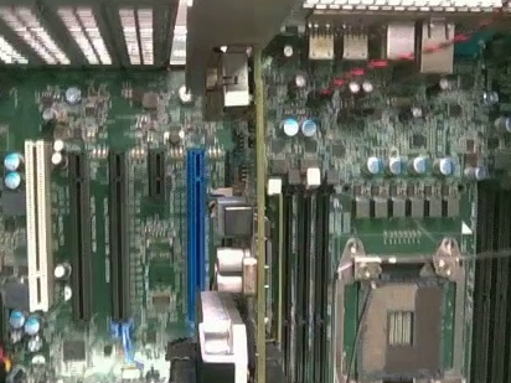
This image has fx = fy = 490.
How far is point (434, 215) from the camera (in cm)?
26.6
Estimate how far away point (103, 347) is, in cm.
26.4
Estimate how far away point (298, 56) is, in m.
0.260
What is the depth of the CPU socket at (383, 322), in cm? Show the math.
Real span ≈ 7.7 cm
Opposite edges: (334, 322), (464, 322)
Span in the image = 464 − 334 = 130 px
Distance from the camera = focal length × real span ÷ span in the image = 490 × 7.7 ÷ 130 = 29.0 cm
